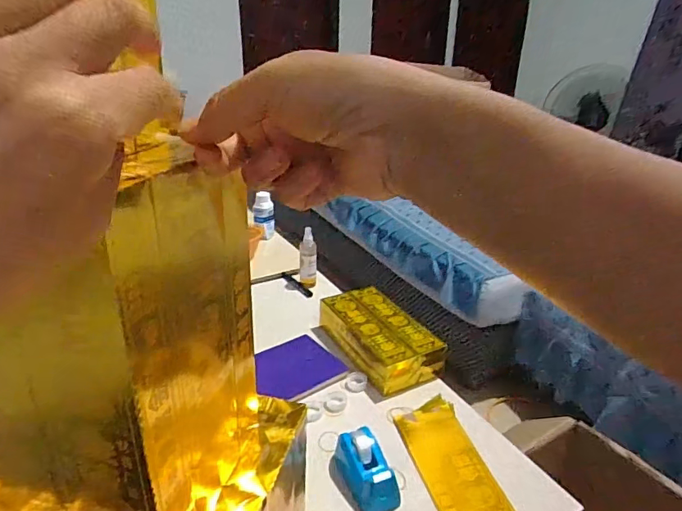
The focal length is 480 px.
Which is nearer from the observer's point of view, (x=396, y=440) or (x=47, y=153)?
(x=47, y=153)

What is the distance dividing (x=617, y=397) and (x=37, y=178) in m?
1.300

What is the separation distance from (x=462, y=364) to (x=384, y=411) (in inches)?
37.76

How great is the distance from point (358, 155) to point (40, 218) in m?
0.123

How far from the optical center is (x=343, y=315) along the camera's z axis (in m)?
0.950

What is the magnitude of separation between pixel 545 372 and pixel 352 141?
136.8 cm

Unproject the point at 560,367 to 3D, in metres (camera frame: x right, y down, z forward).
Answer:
(0.603, 0.307, 1.303)

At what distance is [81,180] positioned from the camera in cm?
16.1

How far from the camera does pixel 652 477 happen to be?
0.872 m

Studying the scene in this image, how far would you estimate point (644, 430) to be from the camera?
1.081m

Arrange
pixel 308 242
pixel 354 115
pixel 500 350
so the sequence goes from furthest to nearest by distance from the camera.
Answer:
pixel 500 350
pixel 308 242
pixel 354 115

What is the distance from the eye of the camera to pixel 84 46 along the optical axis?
15.9 centimetres

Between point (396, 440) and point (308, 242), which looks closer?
point (396, 440)

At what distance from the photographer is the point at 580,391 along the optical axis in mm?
1258

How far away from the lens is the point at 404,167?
0.692 ft

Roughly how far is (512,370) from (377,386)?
2.692 feet

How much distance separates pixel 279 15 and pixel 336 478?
26.67 inches

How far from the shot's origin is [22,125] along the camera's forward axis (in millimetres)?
144

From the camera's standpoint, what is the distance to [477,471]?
694mm

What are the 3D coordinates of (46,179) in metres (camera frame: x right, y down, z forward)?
(-0.093, -0.024, 0.152)

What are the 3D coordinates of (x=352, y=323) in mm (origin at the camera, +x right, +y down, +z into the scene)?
(24, 131, 925)

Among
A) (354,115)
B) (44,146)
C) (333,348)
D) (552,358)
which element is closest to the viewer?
(44,146)
